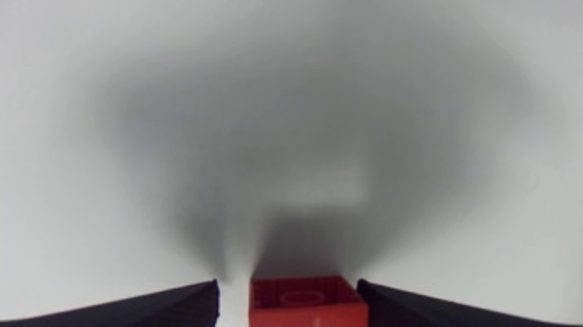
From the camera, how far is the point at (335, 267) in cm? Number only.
12.5

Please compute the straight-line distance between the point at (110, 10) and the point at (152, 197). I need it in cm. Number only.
7.0

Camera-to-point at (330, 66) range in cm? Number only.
12.8

